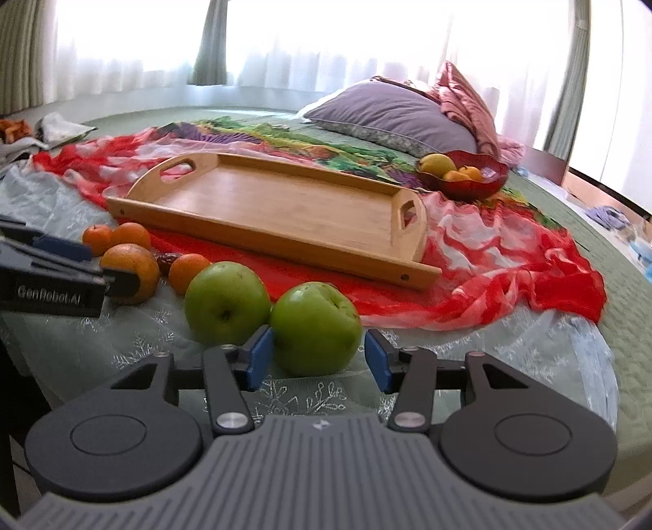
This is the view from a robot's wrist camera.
> camera to the point at (360, 56) longer than camera to the red-and-white scarf at (488, 260)?
[A] Yes [B] No
[A]
> Report the depth value at the point at (538, 308).
[A] 0.142 meters [B] 0.261 meters
[B]
> Tell me the distance from the viewpoint to the point at (118, 38).
[A] 0.881 meters [B] 1.641 meters
[A]
> Estimate depth: the point at (206, 211).
[A] 0.170 meters [B] 0.333 meters
[B]
> For this image, determine the depth of the point at (380, 59).
[A] 1.417 meters [B] 5.161 meters [C] 2.704 meters
[A]
> What's the spatial distance between the point at (380, 59) and the red-and-white scarf at (488, 260)?
[A] 0.760 meters [B] 3.205 meters [C] 1.561 meters [D] 0.370 meters
[C]
